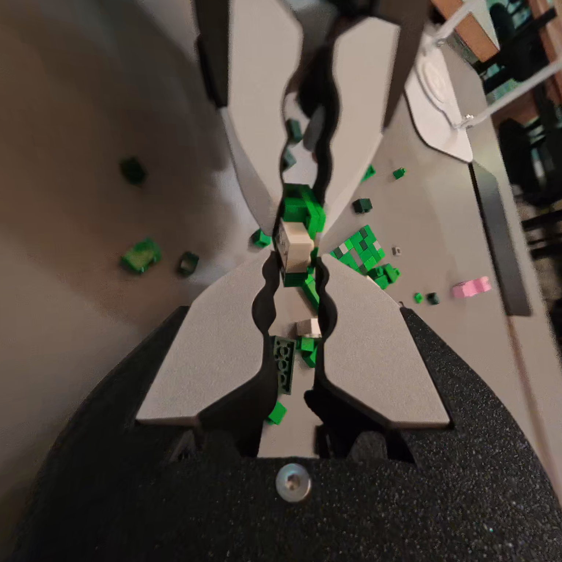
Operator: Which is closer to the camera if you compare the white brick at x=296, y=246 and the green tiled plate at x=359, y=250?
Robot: The white brick is closer.
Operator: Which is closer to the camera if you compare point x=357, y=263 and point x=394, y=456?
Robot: Point x=394, y=456 is closer.
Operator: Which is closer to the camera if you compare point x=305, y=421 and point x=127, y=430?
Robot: Point x=127, y=430 is closer.
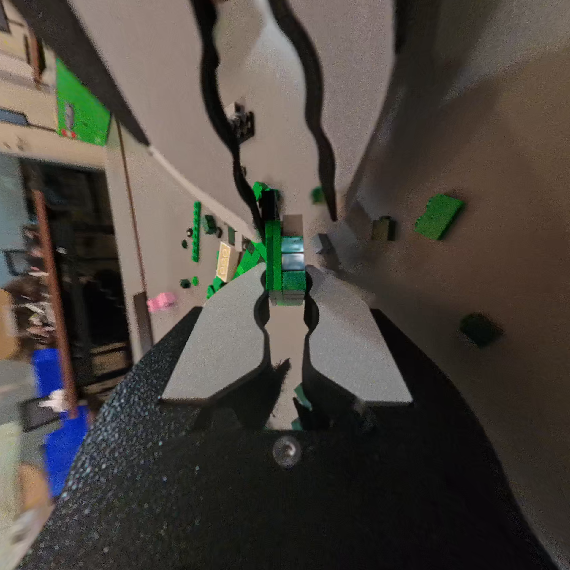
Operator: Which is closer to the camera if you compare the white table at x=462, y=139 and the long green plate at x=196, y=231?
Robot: The white table is closer.
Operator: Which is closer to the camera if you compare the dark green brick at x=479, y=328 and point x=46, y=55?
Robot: The dark green brick at x=479, y=328 is closer.
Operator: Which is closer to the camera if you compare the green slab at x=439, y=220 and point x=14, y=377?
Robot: The green slab at x=439, y=220 is closer.
